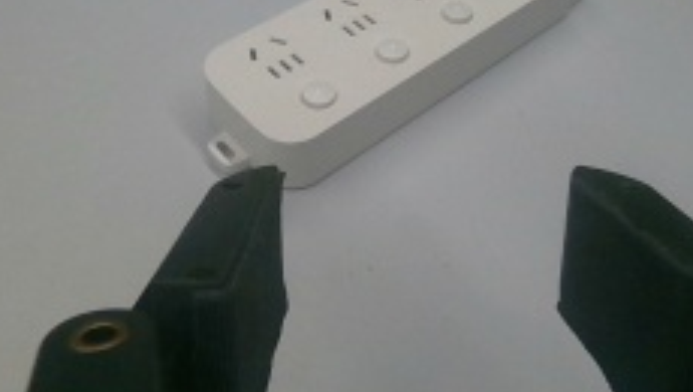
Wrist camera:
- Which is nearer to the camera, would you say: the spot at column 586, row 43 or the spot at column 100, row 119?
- The spot at column 100, row 119.
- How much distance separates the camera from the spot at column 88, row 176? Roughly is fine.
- Maybe 28 cm.
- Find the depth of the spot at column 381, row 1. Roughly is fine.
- 31 cm or so.
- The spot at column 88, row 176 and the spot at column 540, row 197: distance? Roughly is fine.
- Best guess: 20 cm.
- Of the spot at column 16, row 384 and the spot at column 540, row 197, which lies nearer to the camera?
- The spot at column 16, row 384, it seems.
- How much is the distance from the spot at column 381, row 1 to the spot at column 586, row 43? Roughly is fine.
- About 12 cm apart.
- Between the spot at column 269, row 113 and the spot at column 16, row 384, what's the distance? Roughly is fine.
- I get 14 cm.
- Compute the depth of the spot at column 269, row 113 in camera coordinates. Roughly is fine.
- Its depth is about 27 cm.
